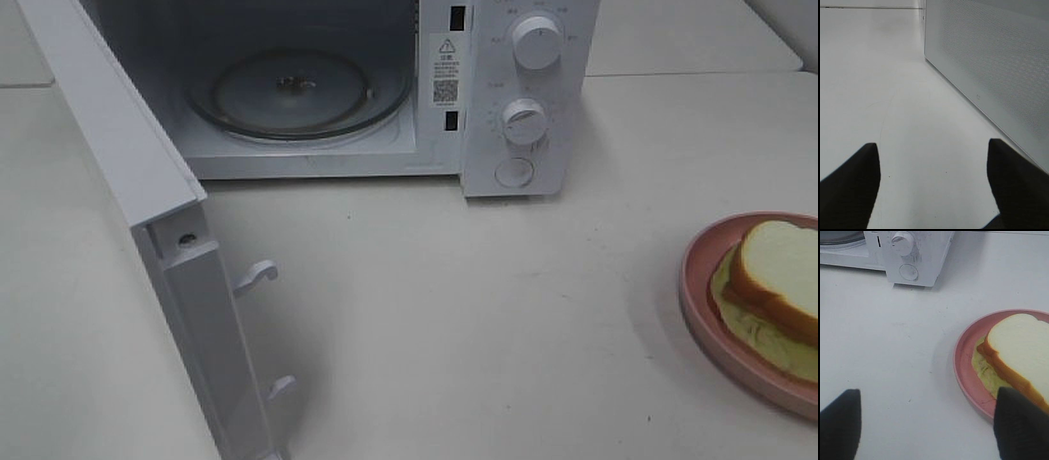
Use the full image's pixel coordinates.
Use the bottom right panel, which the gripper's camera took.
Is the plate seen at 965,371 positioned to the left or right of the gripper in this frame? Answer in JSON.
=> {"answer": "right"}
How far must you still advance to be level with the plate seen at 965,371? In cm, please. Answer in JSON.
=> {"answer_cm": 26.7}
